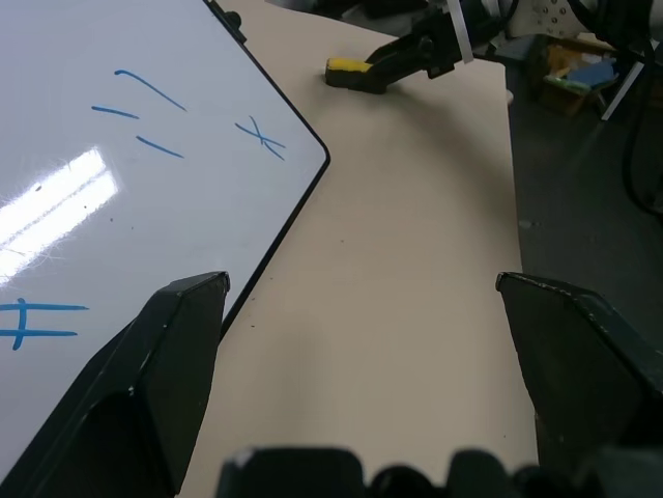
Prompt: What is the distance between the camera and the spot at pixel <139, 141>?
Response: 18.2 cm

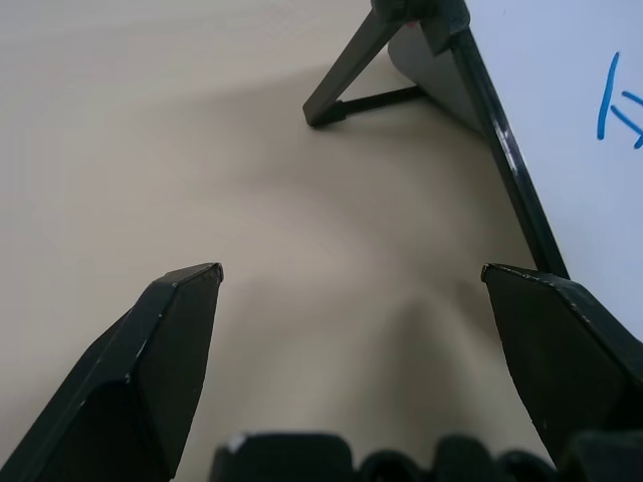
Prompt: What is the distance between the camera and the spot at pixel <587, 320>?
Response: 6.7 cm

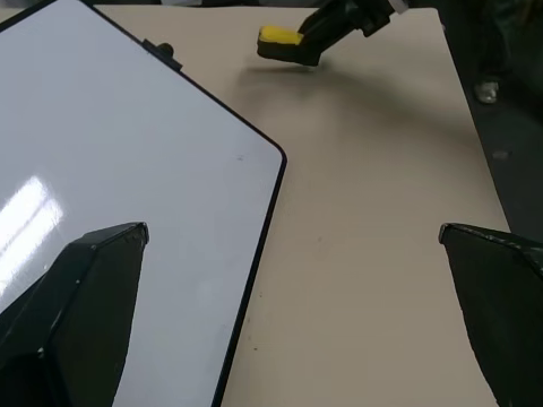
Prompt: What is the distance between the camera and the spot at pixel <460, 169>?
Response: 37.5 cm

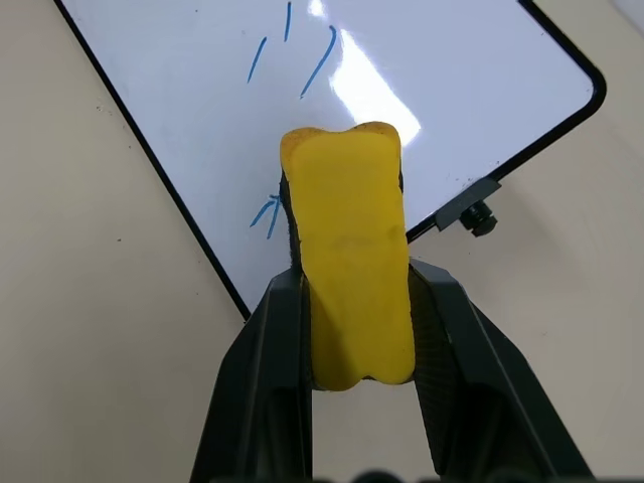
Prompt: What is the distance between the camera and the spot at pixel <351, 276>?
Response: 8.5 cm

